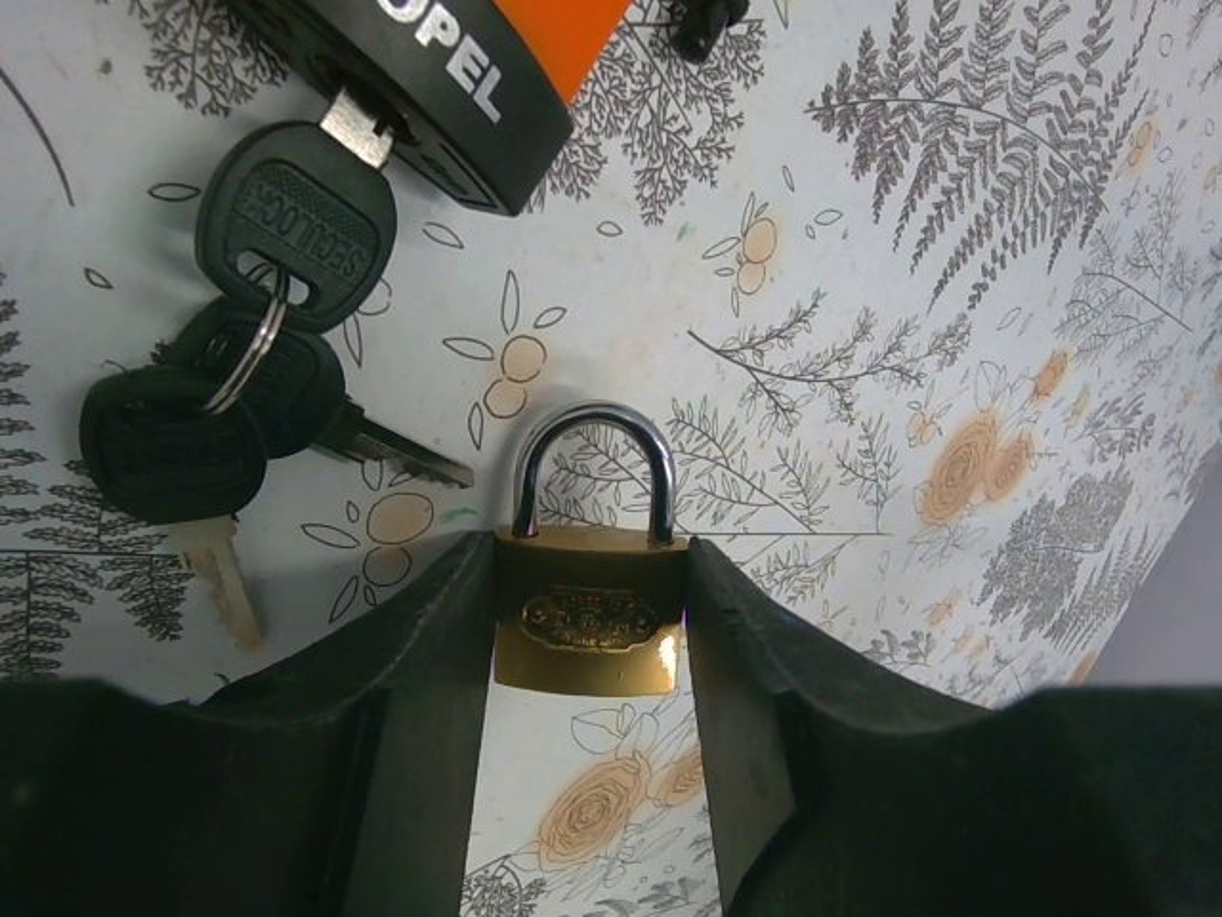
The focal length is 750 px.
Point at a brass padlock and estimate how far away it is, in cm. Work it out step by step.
Pixel: (587, 597)
Edge pixels: (590, 404), (590, 694)
Apparent span = 694 − 404 = 290 px
Physical span ≈ 5.7 cm
Distance from the camera = focal length × physical span ÷ apparent span = 750 × 5.7 ÷ 290 = 14.7 cm
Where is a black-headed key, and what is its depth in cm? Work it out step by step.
Pixel: (298, 199)
Edge pixels: (232, 298), (384, 129)
Apparent span = √((384 − 232)² + (298 − 129)²) = 227 px
Physical span ≈ 2.9 cm
Distance from the camera = focal length × physical span ÷ apparent span = 750 × 2.9 ÷ 227 = 9.6 cm
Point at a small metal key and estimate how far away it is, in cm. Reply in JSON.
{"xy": [180, 467], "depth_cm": 10.2}
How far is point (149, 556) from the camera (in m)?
0.113
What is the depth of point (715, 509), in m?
0.192
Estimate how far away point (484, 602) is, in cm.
13.9
